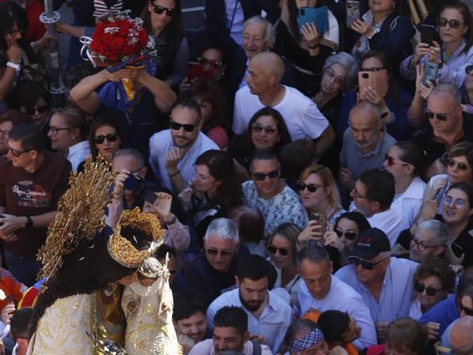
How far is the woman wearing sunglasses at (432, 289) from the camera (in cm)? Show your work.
Opposite edges: (425, 261), (418, 320)
True size ≈ 35.8 cm
Size in the image = √((425 - 418)² + (320 - 261)²) = 59 px
Focal length ≈ 2820 px
Distance from the camera = focal length · true size / size in the image = 2820 · 35.8 / 59 = 1711.1 cm
